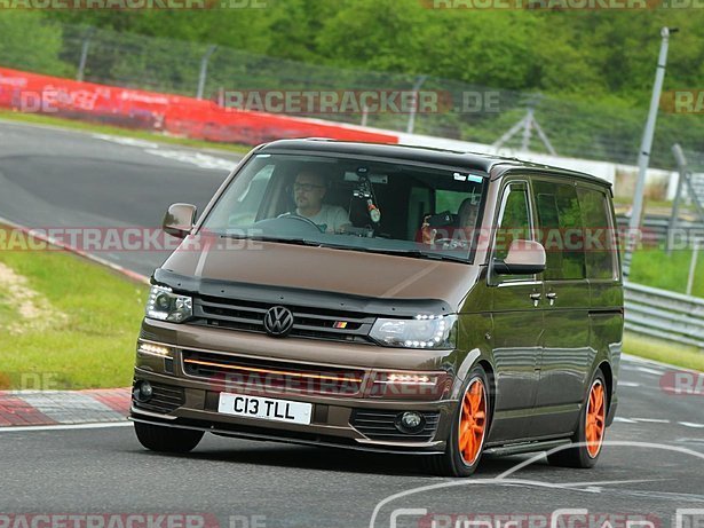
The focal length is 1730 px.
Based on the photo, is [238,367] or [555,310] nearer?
[238,367]

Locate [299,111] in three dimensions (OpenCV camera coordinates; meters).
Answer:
(-1.44, -4.18, 47.55)

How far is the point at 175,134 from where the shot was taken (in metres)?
44.0

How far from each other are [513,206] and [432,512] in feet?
11.1

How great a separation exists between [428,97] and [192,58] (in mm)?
6287

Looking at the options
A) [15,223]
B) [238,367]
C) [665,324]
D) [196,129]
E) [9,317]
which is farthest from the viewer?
[196,129]

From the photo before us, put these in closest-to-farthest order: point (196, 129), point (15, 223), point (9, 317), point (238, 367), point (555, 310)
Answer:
point (238, 367) < point (555, 310) < point (9, 317) < point (15, 223) < point (196, 129)

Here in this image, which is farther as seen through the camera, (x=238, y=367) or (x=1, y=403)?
(x=1, y=403)

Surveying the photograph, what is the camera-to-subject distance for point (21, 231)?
82.4ft

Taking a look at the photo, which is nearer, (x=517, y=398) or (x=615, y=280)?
(x=517, y=398)

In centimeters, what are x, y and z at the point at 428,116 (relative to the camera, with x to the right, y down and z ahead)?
(204, -394, 4619)

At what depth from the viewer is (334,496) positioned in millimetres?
8677

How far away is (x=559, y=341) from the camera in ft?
39.0

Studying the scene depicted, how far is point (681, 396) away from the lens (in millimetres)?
22014

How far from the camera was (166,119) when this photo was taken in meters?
44.1

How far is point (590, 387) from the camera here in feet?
42.0

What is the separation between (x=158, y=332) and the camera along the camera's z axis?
1019cm

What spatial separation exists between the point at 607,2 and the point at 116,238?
165 feet

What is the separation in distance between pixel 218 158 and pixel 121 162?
4735 millimetres

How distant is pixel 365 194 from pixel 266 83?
121ft

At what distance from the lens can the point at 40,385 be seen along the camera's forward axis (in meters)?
14.0

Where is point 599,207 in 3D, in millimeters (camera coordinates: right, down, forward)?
(1910, -433, 13379)

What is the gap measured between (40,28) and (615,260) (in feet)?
120
